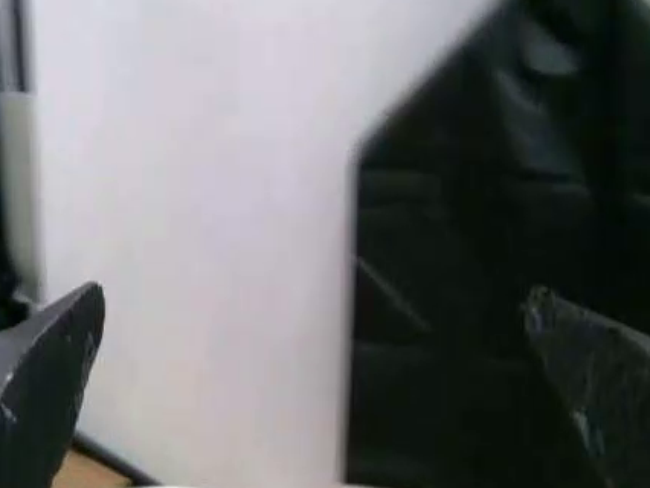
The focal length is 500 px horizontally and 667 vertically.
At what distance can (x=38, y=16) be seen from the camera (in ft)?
2.178

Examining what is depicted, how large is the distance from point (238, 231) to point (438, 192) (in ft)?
0.799

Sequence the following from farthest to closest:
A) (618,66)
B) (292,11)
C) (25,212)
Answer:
(25,212), (292,11), (618,66)

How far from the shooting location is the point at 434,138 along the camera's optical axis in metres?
0.372

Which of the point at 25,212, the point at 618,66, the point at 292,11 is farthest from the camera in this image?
the point at 25,212

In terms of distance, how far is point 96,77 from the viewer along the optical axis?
2.046 ft

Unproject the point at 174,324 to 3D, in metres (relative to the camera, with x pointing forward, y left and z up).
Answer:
(0.591, 0.185, -0.073)

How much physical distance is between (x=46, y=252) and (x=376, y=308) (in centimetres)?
54.9

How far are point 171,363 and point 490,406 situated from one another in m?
0.383

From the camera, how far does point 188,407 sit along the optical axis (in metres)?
0.587

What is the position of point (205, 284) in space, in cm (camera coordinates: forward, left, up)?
(56.7, 14.0, -3.5)

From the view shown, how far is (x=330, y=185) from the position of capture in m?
0.486

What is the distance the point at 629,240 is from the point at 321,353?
0.877 feet

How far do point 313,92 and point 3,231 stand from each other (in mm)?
858

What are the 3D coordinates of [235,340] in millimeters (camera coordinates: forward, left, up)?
(549, 101, -81)

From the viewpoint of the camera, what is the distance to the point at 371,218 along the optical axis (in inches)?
15.29

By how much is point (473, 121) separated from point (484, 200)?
0.042 m

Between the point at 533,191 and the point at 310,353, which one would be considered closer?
the point at 533,191

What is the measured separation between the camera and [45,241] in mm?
697

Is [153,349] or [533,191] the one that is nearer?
[533,191]

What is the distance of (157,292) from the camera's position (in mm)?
602

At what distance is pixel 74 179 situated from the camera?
661 mm

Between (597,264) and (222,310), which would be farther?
(222,310)
